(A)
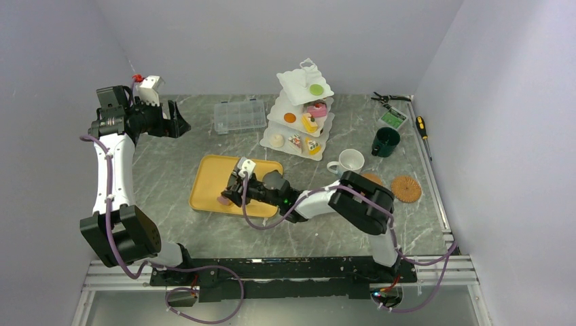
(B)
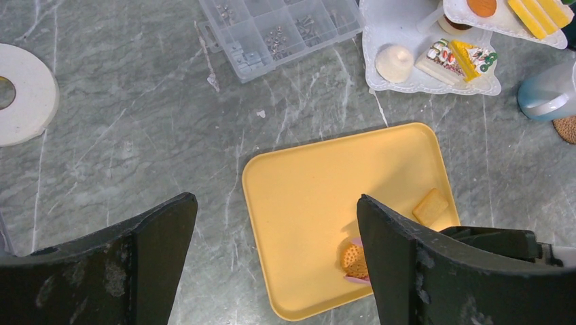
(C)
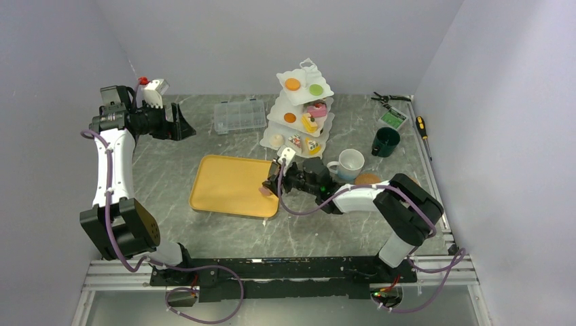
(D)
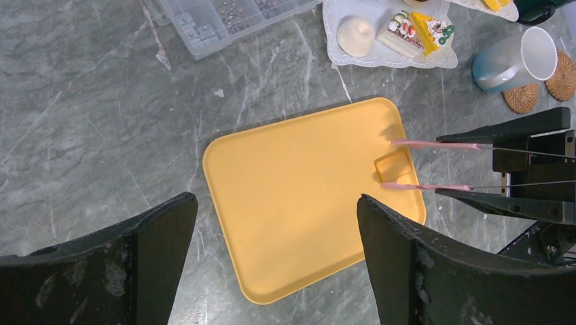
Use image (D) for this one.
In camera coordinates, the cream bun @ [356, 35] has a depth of 16.5 inches.
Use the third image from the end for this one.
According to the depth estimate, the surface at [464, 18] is 13.0 inches from the camera.
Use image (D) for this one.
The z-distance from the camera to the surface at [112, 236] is 3.4 inches.
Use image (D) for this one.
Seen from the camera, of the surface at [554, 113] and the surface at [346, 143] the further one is the surface at [346, 143].
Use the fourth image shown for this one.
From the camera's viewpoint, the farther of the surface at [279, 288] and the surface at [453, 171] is the surface at [453, 171].
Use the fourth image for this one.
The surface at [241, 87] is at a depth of 15.4 inches.
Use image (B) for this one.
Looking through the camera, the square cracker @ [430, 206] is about 17.4 inches away.
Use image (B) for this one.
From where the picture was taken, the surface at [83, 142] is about 14.0 inches away.
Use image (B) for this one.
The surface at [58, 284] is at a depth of 2.4 inches.
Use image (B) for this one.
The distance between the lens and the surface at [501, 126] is 19.8 inches.
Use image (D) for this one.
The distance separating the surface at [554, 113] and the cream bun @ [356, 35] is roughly 9.8 inches.
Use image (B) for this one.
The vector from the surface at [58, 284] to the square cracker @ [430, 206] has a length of 18.4 inches.
